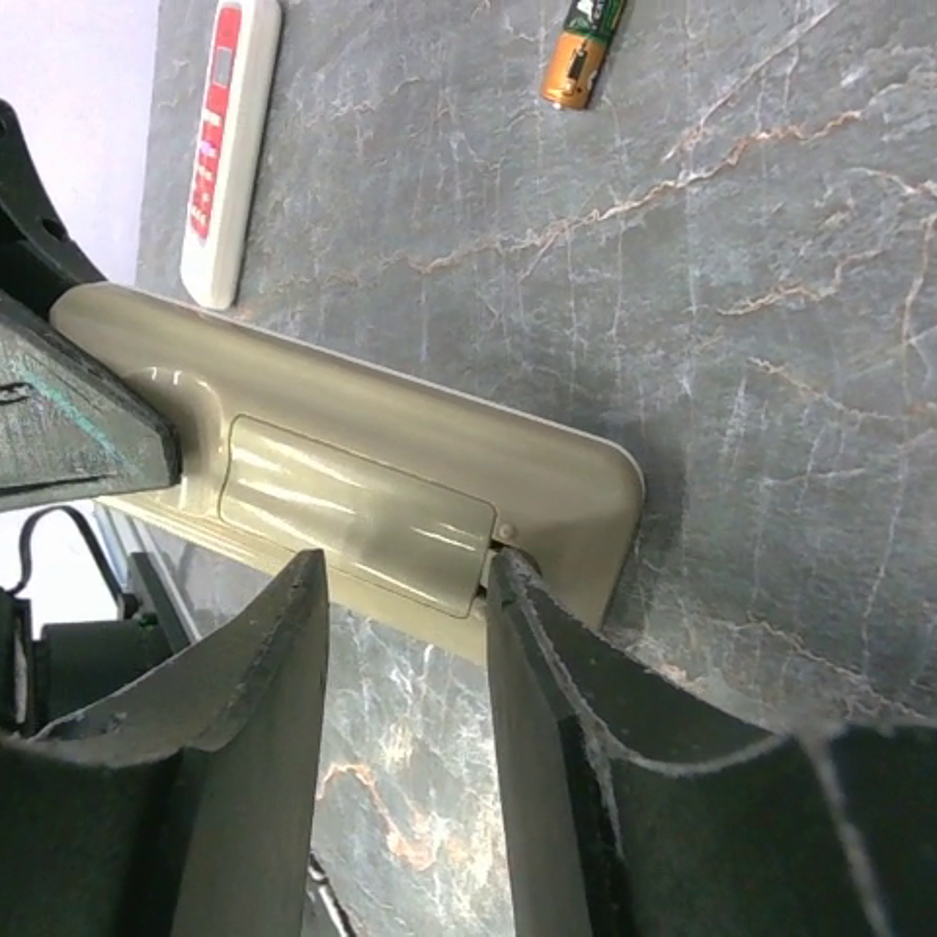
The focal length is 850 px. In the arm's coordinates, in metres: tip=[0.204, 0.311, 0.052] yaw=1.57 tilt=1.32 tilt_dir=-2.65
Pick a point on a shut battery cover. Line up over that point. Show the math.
Shut battery cover: pixel (356, 512)
Spot straight below the gripper: (428, 566)
Gap right in the picture ≈ -0.010 m
Gap up in the picture ≈ 0.011 m
Picture right, in the arm's axes = (cos(yaw), sin(yaw)) = (cos(1.57), sin(1.57)) = (0.001, 1.000)
Picture up, in the arm's axes = (-sin(yaw), cos(yaw)) = (-1.000, 0.001)
Move = gap right × picture right + gap up × picture up = -0.010 × (0.001, 1.000) + 0.011 × (-1.000, 0.001) = (-0.011, -0.010) m
Target = tip + move = (0.204, 0.311) + (-0.011, -0.010) = (0.193, 0.301) m
Distance to move = √((-0.011)² + (-0.010)²) = 0.015 m
Lined up already (within 0.02 m)? 0.015 < 0.02, so yes
